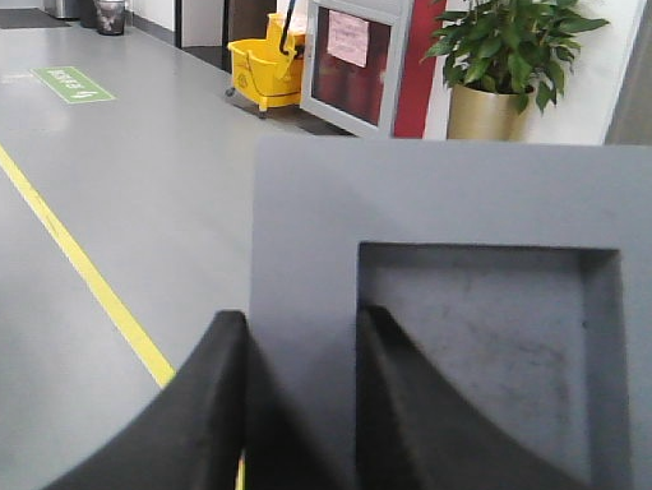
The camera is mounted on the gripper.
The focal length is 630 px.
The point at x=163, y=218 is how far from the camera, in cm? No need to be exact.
233cm
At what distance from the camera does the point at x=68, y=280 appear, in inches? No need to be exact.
75in
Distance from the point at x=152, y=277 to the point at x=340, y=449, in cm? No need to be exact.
195cm
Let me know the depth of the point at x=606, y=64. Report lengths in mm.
2271mm
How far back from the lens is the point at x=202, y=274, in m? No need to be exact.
2.03m
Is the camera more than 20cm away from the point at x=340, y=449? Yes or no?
no
